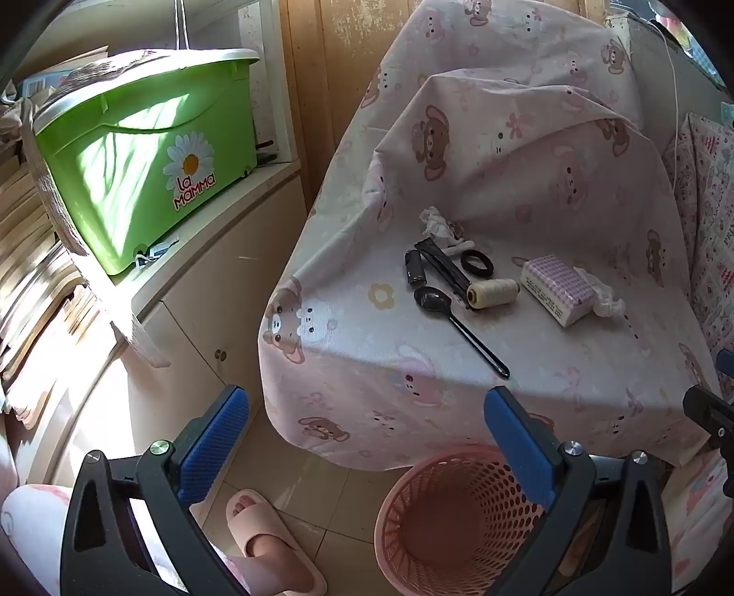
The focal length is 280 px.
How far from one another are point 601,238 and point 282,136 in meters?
0.607

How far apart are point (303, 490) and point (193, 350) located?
0.357 m

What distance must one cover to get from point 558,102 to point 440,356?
0.985 feet

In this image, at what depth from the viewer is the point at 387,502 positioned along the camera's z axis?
11.56 inches

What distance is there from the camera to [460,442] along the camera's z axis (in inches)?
12.60

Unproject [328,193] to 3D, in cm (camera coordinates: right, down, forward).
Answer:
(-5.1, -15.8, 37.1)

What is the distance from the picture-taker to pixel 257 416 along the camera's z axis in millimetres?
603

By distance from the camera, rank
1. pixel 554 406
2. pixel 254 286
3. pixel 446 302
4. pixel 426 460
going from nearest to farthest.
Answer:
pixel 554 406 → pixel 446 302 → pixel 426 460 → pixel 254 286

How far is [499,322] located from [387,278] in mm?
116

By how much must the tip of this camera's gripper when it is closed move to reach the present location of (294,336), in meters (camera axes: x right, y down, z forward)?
(-0.059, -0.009, 0.101)

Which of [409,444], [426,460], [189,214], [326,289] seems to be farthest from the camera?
[189,214]

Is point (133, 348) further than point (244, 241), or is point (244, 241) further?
point (244, 241)

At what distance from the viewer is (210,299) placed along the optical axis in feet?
1.344

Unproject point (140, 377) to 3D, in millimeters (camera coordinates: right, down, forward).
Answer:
(-301, 95, 280)

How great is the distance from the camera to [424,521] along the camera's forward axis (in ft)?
1.367

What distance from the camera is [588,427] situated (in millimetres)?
178

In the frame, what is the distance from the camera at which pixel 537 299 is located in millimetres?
241

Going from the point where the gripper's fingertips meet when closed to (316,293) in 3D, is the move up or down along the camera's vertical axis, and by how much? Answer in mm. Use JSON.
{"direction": "up", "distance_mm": 47}

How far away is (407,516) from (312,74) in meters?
1.028

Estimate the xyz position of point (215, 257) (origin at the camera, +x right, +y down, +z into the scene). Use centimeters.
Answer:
(-24.0, -7.8, 40.4)

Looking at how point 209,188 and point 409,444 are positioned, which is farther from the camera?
point 209,188

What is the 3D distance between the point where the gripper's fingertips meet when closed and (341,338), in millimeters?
100

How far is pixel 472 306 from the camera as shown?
0.237 metres

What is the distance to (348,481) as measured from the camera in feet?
1.632

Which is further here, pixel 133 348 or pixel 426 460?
pixel 426 460

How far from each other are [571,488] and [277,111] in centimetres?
65.5

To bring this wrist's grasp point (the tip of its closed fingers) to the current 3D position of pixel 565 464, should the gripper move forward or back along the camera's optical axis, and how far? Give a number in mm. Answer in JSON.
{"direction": "back", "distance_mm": 75}
